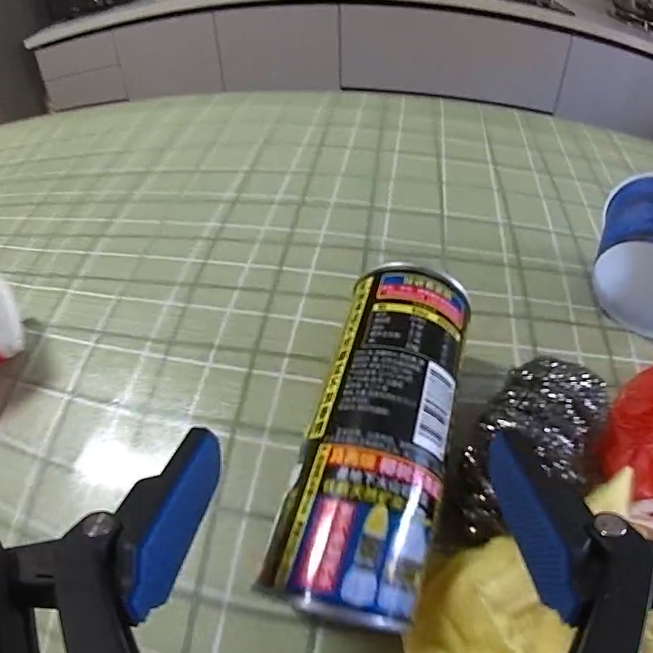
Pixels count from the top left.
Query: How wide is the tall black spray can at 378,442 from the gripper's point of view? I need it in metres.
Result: Approximately 0.045 metres.
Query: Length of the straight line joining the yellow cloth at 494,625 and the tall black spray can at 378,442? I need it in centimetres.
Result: About 7.0 centimetres.
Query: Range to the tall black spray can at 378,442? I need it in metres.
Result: It's about 0.127 metres away.
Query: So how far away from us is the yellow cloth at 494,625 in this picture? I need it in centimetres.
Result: Estimated at 10.6 centimetres.
